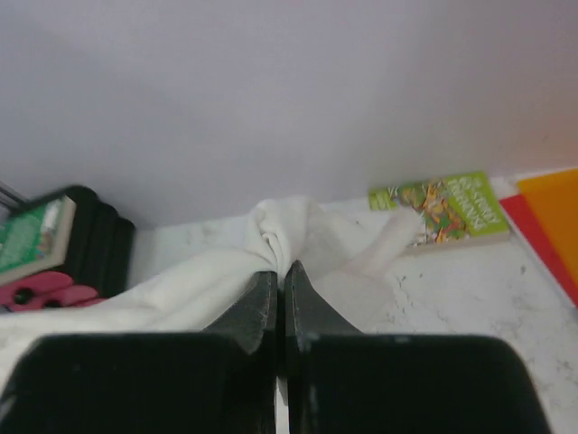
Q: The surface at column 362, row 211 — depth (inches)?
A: around 25.9 in
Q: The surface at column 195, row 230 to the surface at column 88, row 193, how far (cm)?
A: around 22.1 cm
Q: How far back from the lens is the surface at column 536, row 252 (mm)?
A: around 505 mm
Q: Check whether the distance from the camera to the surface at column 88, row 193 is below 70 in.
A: yes
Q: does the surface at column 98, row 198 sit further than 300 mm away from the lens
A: yes
